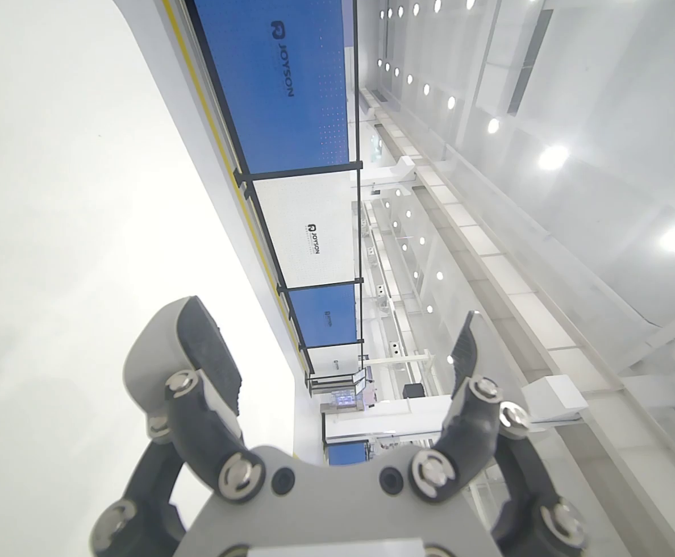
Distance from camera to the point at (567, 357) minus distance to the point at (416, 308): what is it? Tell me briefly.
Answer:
About -3.13 m.
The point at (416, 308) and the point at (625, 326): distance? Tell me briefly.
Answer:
About 3.84 m apart.
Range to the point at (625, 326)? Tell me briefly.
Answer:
3.05 m.
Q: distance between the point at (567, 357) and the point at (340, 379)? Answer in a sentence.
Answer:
The distance is about 3.36 m.
